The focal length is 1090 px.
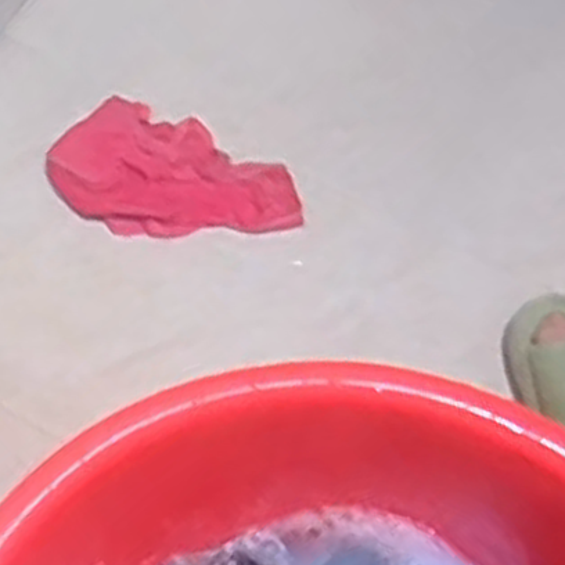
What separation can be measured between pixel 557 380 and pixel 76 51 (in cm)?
52.1

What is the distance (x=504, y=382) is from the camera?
872 millimetres

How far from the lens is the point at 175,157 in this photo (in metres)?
0.915

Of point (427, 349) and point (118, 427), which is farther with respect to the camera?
point (427, 349)

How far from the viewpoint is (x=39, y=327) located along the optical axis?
2.835 feet

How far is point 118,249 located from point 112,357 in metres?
0.097

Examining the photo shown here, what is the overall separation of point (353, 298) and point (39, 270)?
0.259 m

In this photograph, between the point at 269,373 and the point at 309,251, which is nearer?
the point at 269,373

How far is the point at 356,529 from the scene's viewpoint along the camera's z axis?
0.590 metres

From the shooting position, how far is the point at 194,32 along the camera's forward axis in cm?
103.4

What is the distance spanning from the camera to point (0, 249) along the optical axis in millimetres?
902

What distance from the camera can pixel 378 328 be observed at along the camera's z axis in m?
0.882

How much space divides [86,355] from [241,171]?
0.670ft

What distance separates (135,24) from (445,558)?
62.7cm

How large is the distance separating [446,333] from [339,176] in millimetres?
155

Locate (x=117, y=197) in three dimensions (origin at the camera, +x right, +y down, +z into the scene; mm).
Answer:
(-137, -70, 894)

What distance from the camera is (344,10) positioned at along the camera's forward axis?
1.056 metres

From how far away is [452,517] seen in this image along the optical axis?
58.9 centimetres

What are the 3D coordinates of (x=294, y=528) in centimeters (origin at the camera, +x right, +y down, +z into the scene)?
(0.6, 13.6, 60.1)

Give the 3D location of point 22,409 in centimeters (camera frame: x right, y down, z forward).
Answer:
(-20.2, 9.8, 83.2)

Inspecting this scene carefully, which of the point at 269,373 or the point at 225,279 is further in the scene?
the point at 225,279
